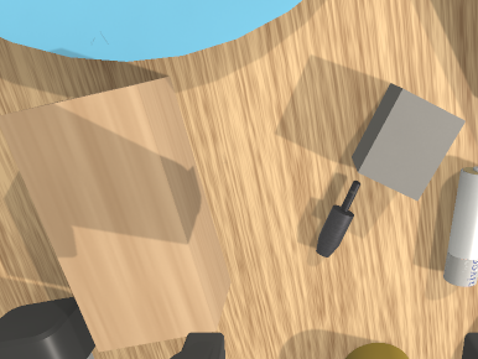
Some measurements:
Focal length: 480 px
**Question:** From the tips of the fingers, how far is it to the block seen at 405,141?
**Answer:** Around 7.9 cm to the block seen at 405,141.

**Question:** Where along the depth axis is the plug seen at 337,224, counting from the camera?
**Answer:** That's 20.1 cm.

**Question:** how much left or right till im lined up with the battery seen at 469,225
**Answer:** Something like 5.8 cm to the right.

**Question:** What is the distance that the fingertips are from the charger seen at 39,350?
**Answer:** Looks like 13.3 cm.

